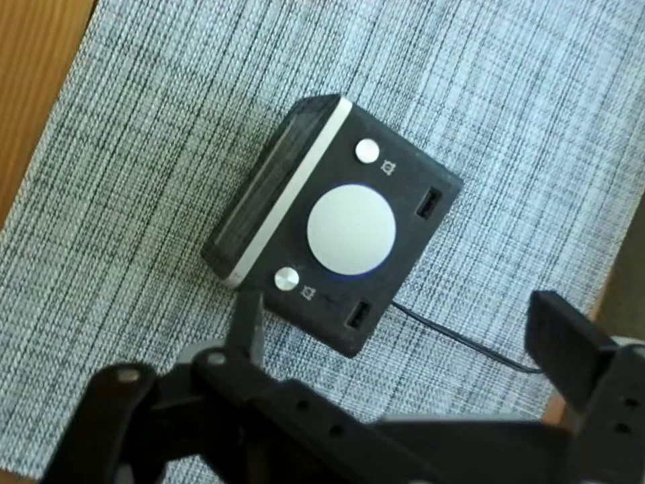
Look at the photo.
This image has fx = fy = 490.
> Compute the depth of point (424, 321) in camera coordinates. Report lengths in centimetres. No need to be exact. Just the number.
29
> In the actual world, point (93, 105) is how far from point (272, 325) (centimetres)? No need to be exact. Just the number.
15
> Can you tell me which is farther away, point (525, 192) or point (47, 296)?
point (525, 192)
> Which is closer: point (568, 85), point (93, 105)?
point (93, 105)
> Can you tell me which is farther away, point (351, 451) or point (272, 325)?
point (272, 325)
